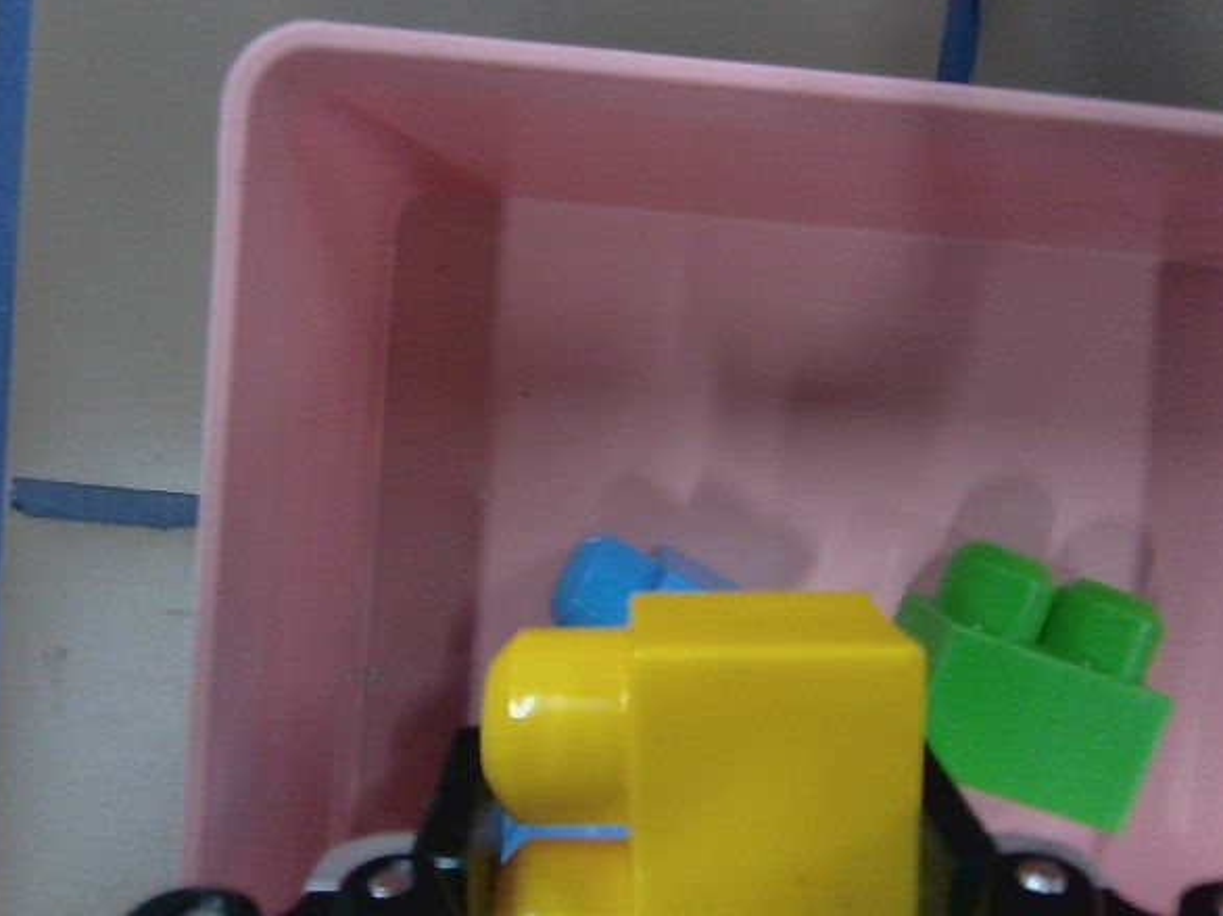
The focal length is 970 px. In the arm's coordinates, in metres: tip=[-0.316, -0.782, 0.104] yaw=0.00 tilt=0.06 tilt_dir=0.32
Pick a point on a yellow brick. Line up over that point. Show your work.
Yellow brick: at (723, 750)
Spot straight below the gripper: (698, 765)
Offset right in the picture ≈ 0.001 m
Offset up in the picture ≈ 0.014 m
Picture right, in the arm's axes = (cos(yaw), sin(yaw)) = (cos(0.00), sin(0.00)) = (1.000, 0.000)
Picture up, in the arm's axes = (-sin(yaw), cos(yaw)) = (0.000, 1.000)
Move = offset right × picture right + offset up × picture up = 0.001 × (1.000, 0.000) + 0.014 × (0.000, 1.000) = (0.001, 0.014) m
New position = tip + move = (-0.316, -0.782) + (0.001, 0.014) = (-0.315, -0.768) m
Length of the move = √(0.001² + 0.014²) = 0.014 m
Lined up to begin with (within 0.02 m)? 0.014 < 0.02, so yes
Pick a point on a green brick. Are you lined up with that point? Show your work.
Green brick: at (1036, 687)
Spot straight below the gripper: (698, 765)
Offset right in the picture ≈ 0.092 m
Offset up in the picture ≈ -0.015 m, ignoring height (the point only appears above the landing spot because of the viewpoint)
Picture right, in the arm's axes = (cos(yaw), sin(yaw)) = (cos(0.00), sin(0.00)) = (1.000, 0.000)
Picture up, in the arm's axes = (-sin(yaw), cos(yaw)) = (0.000, 1.000)
Move = offset right × picture right + offset up × picture up = 0.092 × (1.000, 0.000) + (-0.015) × (0.000, 1.000) = (0.092, -0.015) m
New position = tip + move = (-0.316, -0.782) + (0.092, -0.015) = (-0.224, -0.797) m
Length of the move = √(0.092² + (-0.015)²) = 0.093 m
Lined up (within 0.02 m)? 0.093 ≥ 0.02, so no
